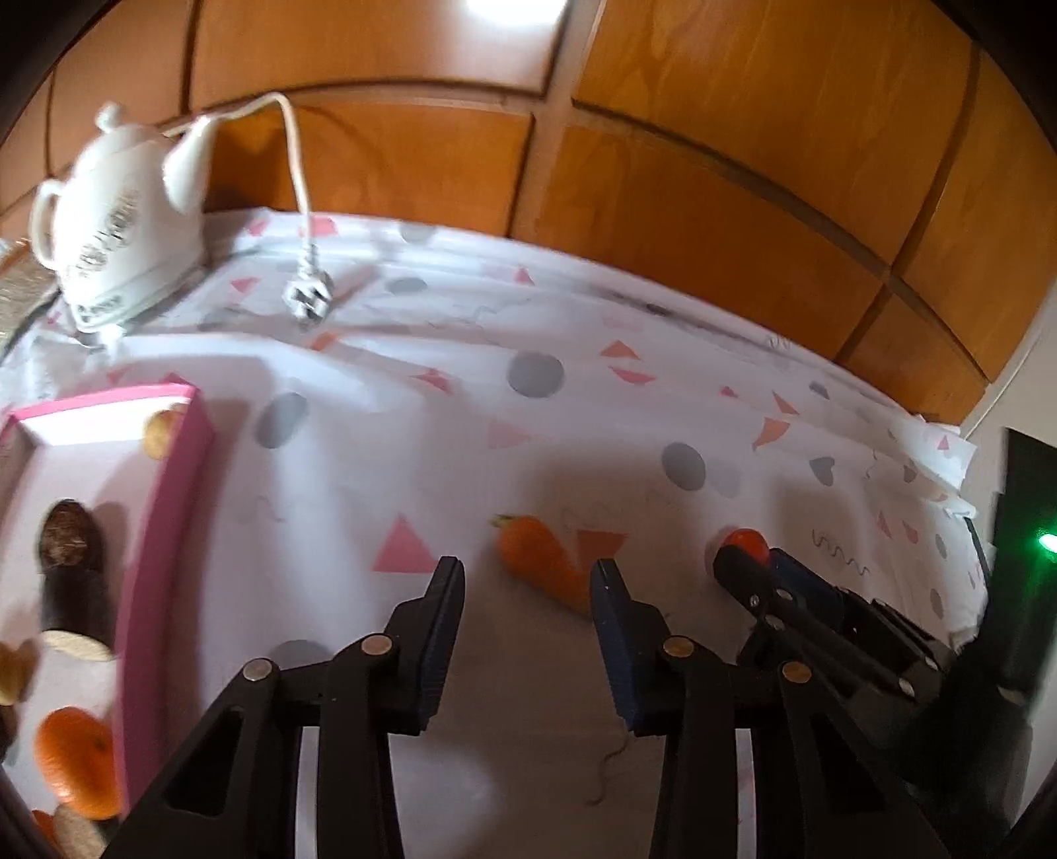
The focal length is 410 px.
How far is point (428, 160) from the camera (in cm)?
26.1
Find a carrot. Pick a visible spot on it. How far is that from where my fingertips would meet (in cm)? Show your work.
Where the fingertips would meet: pixel (524, 566), depth ≈ 13.1 cm
Carrot: pixel (534, 556), depth ≈ 14.9 cm
Ahead = object depth - fingertip depth = 14.9 - 13.1 = 1.8 cm
Right of the fingertips ≈ 0.4 cm
Down from the fingertips ≈ 0.1 cm
Straight-line distance = √(ahead² + right² + down²) = √(1.8² + 0.4² + 0.1²) = 1.8 cm
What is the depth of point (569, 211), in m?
0.293
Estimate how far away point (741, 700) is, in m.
0.061
